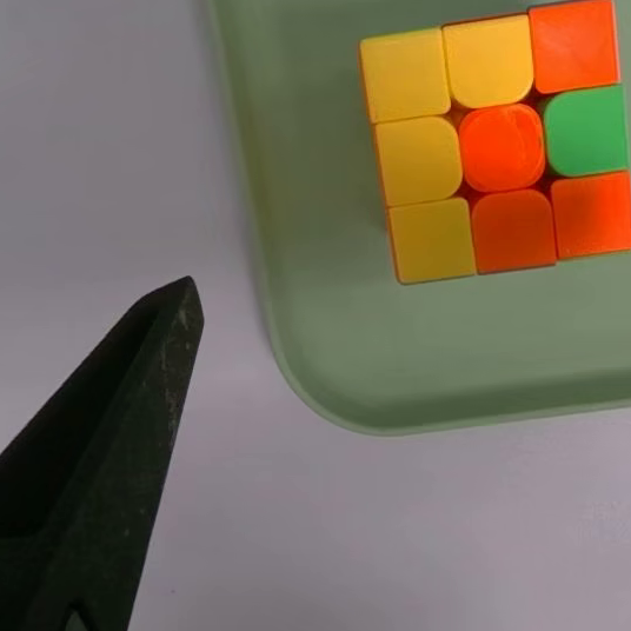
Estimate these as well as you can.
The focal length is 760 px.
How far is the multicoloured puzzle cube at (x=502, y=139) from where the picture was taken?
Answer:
About 6.6 in.
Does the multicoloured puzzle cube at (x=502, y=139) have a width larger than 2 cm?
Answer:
yes
